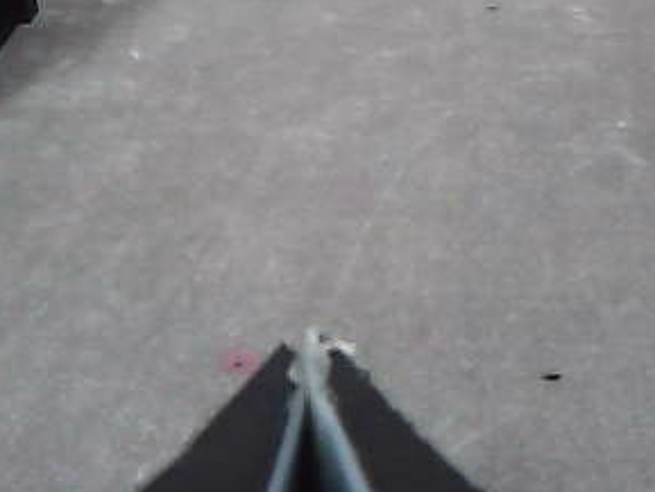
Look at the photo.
(1) Quick one: depth of pixel x=359, y=382 in centimeters?
Solution: roughly 11.6 centimeters
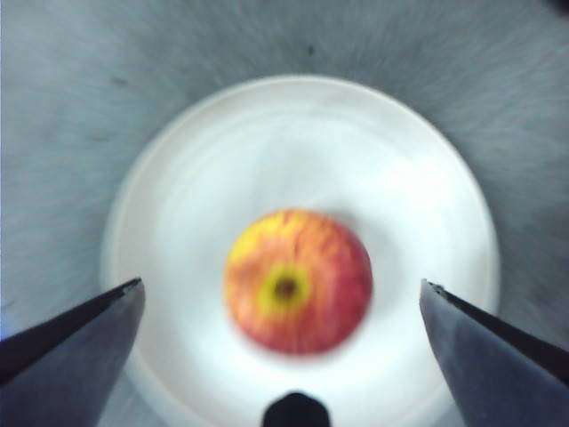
(2) Quick one: depth of the apple located at x=298, y=280 in centimeters?
Solution: roughly 16.6 centimeters
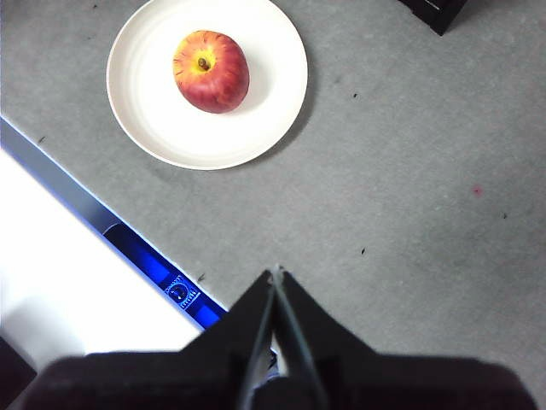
(3) Quick one: depth of pixel x=274, y=32 in centimeters?
Solution: roughly 41.0 centimeters
